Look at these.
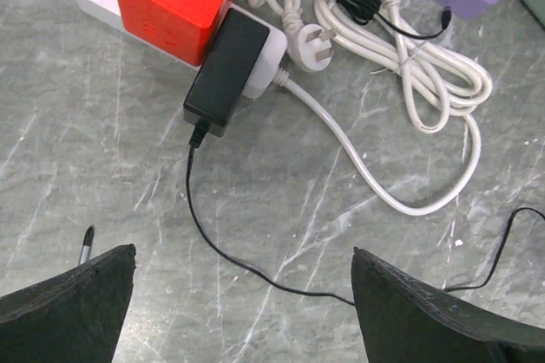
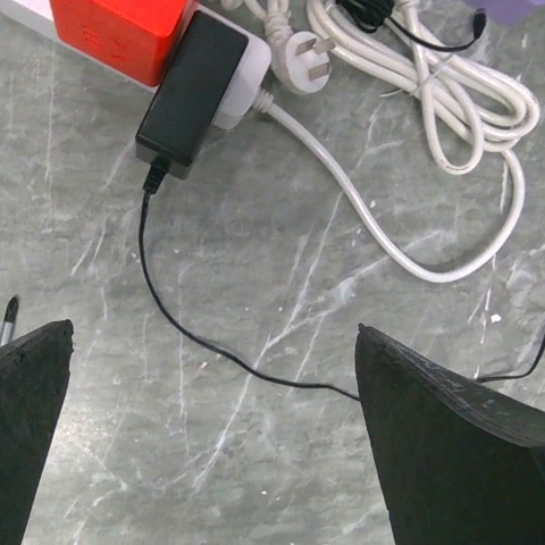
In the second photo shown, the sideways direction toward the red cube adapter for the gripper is left.
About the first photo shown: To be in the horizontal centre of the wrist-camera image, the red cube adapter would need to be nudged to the right.
